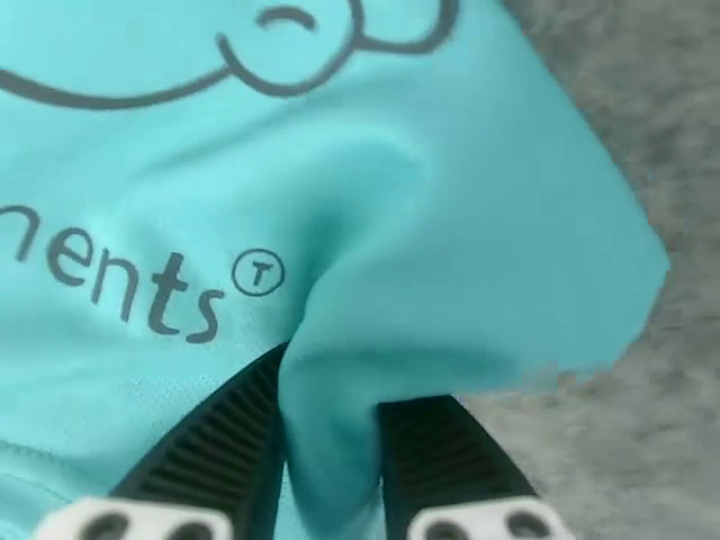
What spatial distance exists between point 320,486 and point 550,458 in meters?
0.057

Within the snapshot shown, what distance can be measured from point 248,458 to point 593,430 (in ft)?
0.267

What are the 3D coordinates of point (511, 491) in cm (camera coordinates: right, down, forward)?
(2.3, 3.6, 8.3)

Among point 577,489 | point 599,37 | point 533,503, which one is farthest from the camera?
point 577,489

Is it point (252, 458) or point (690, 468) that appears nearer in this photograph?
point (252, 458)

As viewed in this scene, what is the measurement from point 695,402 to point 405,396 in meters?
0.067

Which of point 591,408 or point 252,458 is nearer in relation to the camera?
point 252,458

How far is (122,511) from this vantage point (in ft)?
0.235

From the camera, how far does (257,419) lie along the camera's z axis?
10.0cm

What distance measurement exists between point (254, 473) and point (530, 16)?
105 millimetres

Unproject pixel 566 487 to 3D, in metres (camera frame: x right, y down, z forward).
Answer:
(0.048, 0.054, 0.126)

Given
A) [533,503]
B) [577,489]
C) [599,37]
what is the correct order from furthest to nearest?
[577,489] → [599,37] → [533,503]

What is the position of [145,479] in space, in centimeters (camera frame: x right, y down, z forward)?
(-3.6, 3.4, 8.2)

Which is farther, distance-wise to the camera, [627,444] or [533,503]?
[627,444]

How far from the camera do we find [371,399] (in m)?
0.111

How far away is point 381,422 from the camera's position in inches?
4.18

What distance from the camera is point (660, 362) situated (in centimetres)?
11.6

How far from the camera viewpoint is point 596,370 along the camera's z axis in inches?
4.58

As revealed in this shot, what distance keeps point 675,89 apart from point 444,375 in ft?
0.252

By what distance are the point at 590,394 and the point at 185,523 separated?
9.2 centimetres

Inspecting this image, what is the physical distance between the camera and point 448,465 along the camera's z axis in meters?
0.090

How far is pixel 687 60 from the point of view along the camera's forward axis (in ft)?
0.338

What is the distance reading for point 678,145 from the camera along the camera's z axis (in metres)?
0.107
